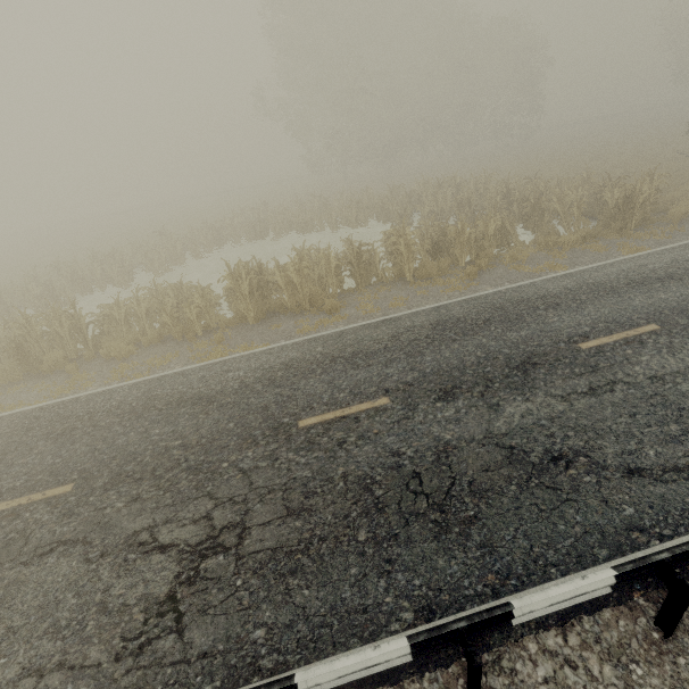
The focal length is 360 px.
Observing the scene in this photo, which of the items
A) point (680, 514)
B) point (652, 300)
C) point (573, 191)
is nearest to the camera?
point (680, 514)

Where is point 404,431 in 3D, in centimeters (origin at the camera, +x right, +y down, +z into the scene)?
(101, 149, 624)

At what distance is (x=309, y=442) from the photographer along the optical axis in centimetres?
639

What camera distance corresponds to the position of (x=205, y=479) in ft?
20.0

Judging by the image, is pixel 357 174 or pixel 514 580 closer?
pixel 514 580

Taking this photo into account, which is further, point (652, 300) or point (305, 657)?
point (652, 300)

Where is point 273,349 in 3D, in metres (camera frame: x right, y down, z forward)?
(-1.92, 0.14, 9.78)

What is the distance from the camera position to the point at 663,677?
341 cm

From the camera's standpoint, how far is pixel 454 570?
4320 millimetres

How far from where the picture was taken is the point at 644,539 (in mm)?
4273

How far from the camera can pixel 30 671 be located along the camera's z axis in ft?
13.7

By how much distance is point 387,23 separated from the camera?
31.7 m

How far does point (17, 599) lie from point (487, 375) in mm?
7961

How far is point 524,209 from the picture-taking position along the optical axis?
15.0 metres

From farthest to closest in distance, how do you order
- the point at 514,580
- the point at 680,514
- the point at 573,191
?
the point at 573,191 → the point at 680,514 → the point at 514,580

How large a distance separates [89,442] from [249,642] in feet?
18.3

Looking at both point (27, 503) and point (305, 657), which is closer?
point (305, 657)

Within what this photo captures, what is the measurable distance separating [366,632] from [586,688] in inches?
81.9

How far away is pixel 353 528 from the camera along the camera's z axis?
16.2 ft

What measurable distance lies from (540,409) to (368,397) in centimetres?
300

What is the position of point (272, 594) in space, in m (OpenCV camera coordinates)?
(-0.87, 3.00, 4.42)
